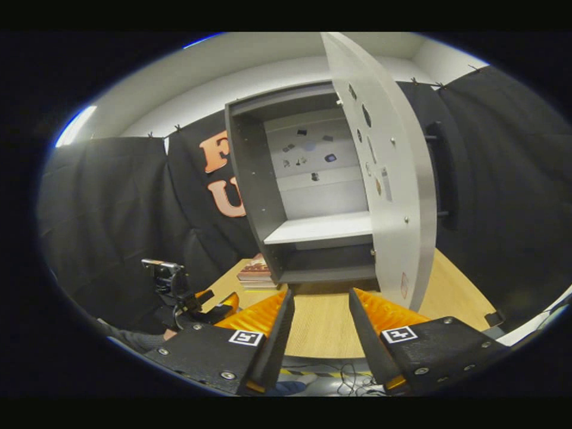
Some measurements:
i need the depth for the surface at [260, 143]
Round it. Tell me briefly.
The depth of the surface at [260, 143] is 74 cm.
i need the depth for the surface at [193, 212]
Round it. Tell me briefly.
The depth of the surface at [193, 212] is 118 cm.
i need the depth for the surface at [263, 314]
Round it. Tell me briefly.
The depth of the surface at [263, 314] is 11 cm.
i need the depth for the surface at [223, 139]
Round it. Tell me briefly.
The depth of the surface at [223, 139] is 106 cm.
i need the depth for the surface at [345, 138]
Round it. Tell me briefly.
The depth of the surface at [345, 138] is 77 cm.
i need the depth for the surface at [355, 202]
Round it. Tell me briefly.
The depth of the surface at [355, 202] is 85 cm.
